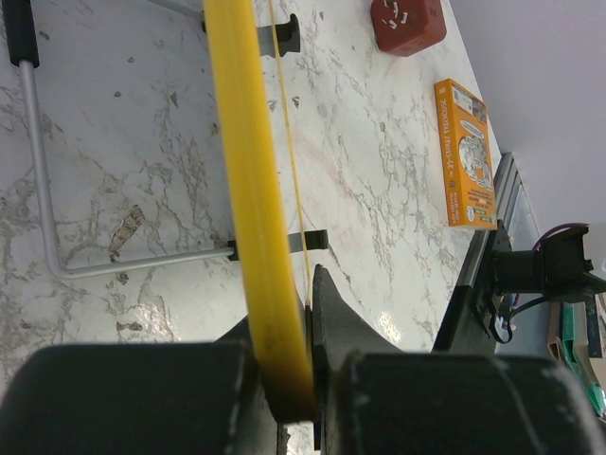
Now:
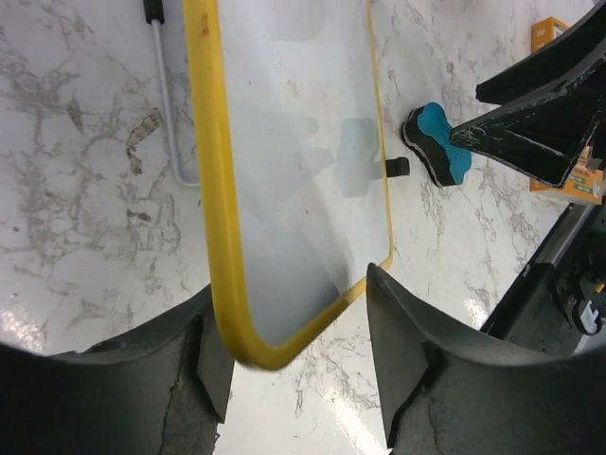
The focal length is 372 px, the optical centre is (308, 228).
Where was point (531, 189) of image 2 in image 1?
[450, 224]
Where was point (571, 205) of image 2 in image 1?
[475, 232]
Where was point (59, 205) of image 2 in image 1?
[39, 336]
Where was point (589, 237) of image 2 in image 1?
[492, 258]
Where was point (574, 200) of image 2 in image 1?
[478, 228]
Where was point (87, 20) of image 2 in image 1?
[54, 117]
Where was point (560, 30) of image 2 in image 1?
[456, 89]
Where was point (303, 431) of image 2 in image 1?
out of view
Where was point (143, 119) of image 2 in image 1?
[124, 220]
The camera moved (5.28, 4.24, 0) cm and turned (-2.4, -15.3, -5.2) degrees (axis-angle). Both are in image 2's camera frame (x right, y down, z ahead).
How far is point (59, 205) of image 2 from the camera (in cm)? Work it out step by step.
Same point in image 1: (39, 336)
Lens distortion: small
With the camera's turn undone = (39, 336) rotated by (2.4, 15.3, 5.2) degrees = (164, 289)
Parallax in x = 164 − 59 = 105 px
Pixels from centre = 164 − 308 = -144 px
Depth = (focal length × move right − pixels from centre × move ahead) / parallax = (372 × 5.28 − (-144) × 0) / 105 = (1964.16 − 0) / 105 = 1964.16 / 105 = 18.7 cm
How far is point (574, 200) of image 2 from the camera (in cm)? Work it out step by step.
Same point in image 1: (478, 228)
Lens distortion: small
With the camera's turn undone = (478, 228) rotated by (2.4, 15.3, 5.2) degrees = (618, 234)
Parallax in x = 618 − 574 = 44 px
Pixels from centre = 618 − 308 = 310 px
Depth = (focal length × move right − pixels from centre × move ahead) / parallax = (372 × 5.28 − 310 × 0) / 44 = (1964.16 − 0) / 44 = 1964.16 / 44 = 44.6 cm
